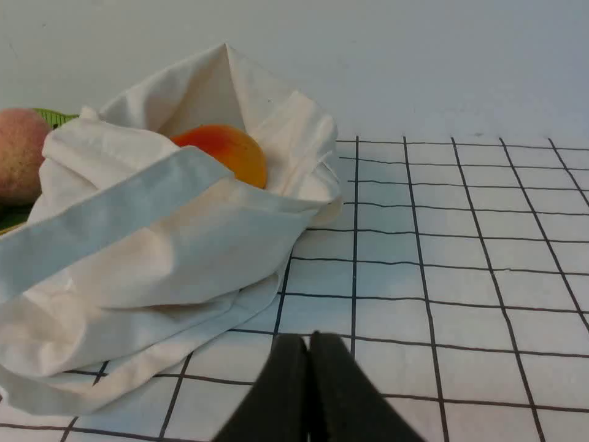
**Question:** Any idea how wide the bag is? Give it in inches. Return JSON.
**Answer:** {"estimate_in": 6.1}

**Question:** i need the depth for the bag
Give it in inches. Return JSON.
**Answer:** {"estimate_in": 11.8}

